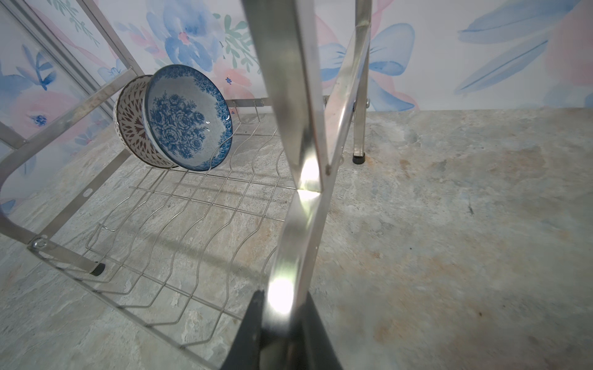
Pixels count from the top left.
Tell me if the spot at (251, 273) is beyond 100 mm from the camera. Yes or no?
Yes
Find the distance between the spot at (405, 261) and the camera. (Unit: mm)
199 mm
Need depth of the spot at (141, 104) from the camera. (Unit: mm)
234 mm
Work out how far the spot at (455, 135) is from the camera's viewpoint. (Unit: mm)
269 mm
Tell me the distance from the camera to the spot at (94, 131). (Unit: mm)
599 mm
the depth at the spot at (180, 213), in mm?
315 mm
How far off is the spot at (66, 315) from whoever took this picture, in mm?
259 mm
